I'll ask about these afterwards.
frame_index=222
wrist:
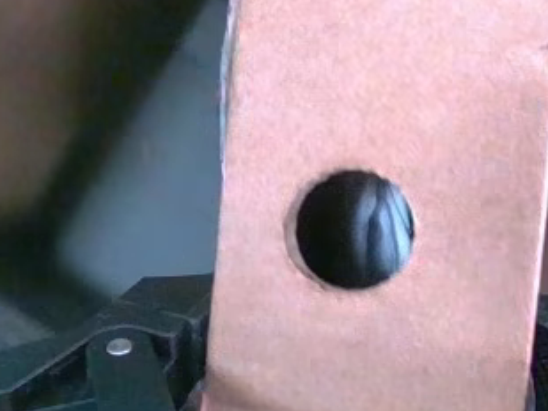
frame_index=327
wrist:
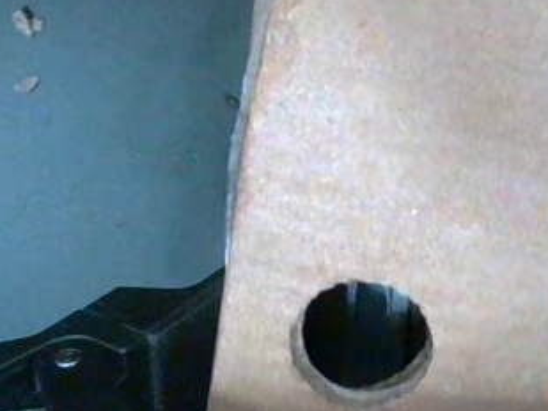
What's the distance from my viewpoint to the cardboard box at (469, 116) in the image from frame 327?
The depth is 4 inches.
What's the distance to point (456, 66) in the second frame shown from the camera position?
Looks like 4 inches.
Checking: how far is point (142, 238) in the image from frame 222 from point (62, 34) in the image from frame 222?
Around 5 inches.
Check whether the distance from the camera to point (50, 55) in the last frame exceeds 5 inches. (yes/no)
Yes.
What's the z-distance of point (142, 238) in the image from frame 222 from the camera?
I'd say 20 inches.
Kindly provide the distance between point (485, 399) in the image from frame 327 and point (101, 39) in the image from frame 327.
Just about 7 inches.
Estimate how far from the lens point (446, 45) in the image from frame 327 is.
I'd estimate 4 inches.
